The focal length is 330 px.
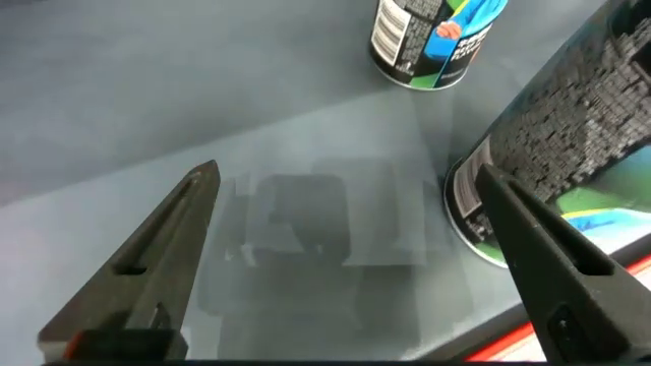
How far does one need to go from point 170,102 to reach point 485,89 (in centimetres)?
19.8

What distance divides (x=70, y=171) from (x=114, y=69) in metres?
0.075

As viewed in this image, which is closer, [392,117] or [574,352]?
[574,352]

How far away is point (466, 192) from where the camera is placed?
15.5 centimetres

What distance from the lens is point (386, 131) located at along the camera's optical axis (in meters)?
0.196

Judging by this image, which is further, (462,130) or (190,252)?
(462,130)

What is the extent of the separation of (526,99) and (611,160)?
0.119ft

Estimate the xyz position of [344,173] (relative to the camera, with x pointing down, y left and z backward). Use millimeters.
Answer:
(-8, -10, -182)

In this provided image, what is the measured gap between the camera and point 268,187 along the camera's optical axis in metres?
0.176

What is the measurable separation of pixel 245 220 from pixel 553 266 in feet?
0.420

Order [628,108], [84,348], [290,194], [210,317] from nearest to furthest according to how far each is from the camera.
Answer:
[84,348] → [628,108] → [210,317] → [290,194]

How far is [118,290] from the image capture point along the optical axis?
0.238 feet

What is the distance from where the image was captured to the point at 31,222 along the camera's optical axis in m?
0.162

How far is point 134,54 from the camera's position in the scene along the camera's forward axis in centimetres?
21.7

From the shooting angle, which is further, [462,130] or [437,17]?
[462,130]

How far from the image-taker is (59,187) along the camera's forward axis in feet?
0.561

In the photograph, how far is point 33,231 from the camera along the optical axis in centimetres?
16.0

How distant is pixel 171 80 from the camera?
20.7 cm

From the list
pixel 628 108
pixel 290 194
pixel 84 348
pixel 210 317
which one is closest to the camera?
pixel 84 348

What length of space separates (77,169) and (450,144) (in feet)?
0.673

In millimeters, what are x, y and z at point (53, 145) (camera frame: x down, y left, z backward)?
(-24, 151, -182)

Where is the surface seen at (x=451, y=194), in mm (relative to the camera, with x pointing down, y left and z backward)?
(3, -63, -168)
